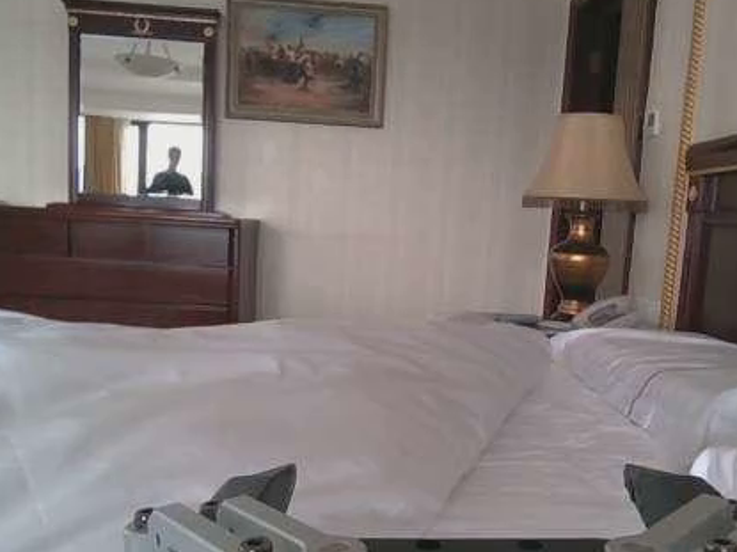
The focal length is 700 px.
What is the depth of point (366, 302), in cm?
377.2
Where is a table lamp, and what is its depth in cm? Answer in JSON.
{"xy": [588, 171], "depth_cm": 234.0}
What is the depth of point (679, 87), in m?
2.246
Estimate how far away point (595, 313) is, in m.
2.206
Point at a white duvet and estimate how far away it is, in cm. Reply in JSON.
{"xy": [23, 430], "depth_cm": 53.2}
